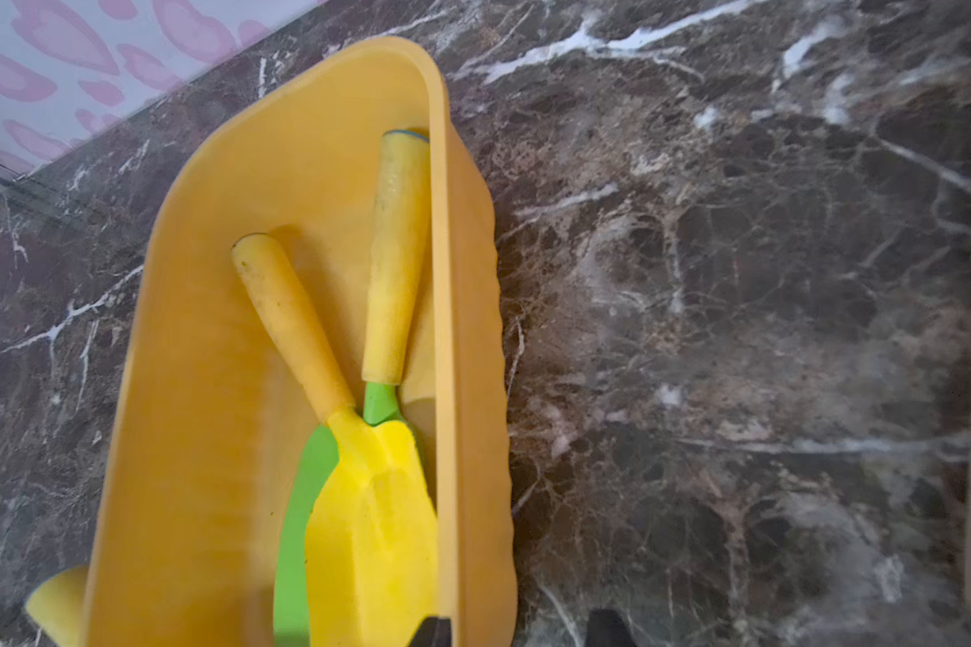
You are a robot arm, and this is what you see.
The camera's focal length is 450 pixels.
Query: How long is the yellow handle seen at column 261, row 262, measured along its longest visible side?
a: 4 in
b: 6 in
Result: a
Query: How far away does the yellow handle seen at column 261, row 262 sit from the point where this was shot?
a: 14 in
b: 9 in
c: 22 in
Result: b
